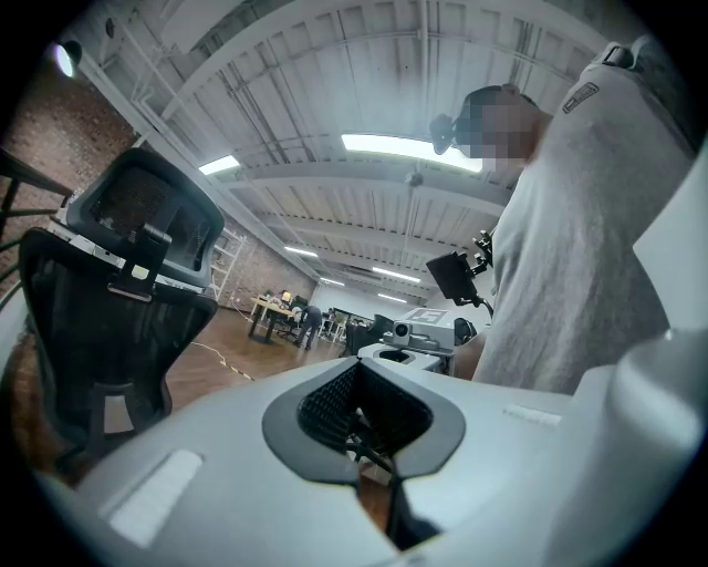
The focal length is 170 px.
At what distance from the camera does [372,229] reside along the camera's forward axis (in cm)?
355.3

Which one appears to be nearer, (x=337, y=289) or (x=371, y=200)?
(x=371, y=200)

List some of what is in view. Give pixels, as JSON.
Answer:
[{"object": "chair", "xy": [112, 310]}]

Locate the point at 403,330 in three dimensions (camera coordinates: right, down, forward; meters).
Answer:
(0.069, 0.075, 0.234)

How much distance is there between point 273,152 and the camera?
2144 millimetres

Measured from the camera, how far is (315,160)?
2.17 metres

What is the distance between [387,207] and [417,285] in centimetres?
292.4

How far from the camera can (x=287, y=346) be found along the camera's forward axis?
3.47 metres

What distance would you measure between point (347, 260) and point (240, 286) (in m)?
3.46

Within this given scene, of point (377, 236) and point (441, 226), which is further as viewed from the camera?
point (377, 236)

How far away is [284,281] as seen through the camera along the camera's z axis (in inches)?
221.76

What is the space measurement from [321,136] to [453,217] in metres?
2.28

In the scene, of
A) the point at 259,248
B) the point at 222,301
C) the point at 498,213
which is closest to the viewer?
the point at 498,213

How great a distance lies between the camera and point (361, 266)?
509.9 centimetres

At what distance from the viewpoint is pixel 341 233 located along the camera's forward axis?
12.168 feet

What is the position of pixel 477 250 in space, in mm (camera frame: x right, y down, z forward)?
(2421, -572, 2897)

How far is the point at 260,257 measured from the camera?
5.06 metres

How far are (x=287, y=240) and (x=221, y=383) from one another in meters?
4.72
